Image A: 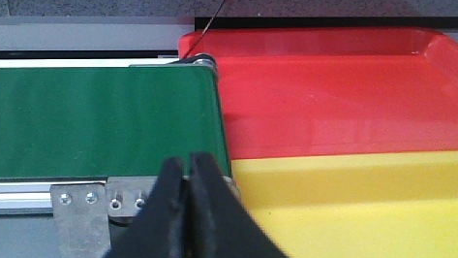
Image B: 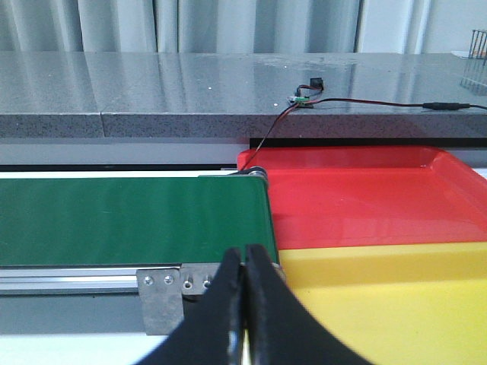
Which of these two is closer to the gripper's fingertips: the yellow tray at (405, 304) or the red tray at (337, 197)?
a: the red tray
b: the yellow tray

b

